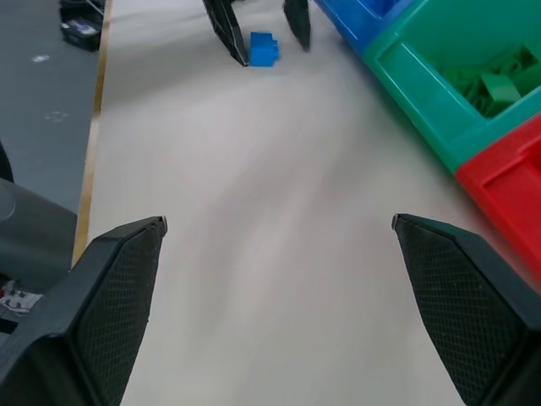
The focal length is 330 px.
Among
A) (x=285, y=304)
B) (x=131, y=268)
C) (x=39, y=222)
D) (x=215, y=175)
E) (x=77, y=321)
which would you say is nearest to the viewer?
(x=77, y=321)

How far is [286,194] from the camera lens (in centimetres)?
20.3

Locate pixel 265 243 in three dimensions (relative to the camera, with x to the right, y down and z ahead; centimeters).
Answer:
(0.0, 2.2, 18.2)

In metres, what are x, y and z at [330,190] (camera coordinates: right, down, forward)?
(0.039, -0.007, 0.204)

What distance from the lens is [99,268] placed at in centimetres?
6.5

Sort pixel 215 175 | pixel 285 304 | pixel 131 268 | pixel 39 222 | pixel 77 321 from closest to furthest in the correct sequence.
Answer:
pixel 77 321 < pixel 131 268 < pixel 285 304 < pixel 215 175 < pixel 39 222

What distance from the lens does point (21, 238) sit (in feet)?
1.145

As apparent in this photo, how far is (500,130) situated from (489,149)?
0.038 feet

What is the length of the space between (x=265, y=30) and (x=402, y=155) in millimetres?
193

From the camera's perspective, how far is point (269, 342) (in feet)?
0.488

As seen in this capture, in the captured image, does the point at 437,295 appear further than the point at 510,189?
No

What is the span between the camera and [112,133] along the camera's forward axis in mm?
226

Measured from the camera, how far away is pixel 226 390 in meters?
0.135

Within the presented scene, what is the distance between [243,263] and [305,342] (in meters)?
0.050

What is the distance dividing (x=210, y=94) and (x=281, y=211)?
0.403 feet

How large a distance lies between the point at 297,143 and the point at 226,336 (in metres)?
0.136

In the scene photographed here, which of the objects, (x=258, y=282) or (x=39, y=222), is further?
(x=39, y=222)

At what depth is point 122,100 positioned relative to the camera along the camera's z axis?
24.8cm

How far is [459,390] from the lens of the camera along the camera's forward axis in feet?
0.227

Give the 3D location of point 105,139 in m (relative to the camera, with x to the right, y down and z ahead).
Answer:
(-0.107, -0.042, 0.221)

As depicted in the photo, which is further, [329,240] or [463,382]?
[329,240]

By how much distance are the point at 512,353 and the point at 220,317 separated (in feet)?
0.397

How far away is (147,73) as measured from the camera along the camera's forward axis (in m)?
0.270
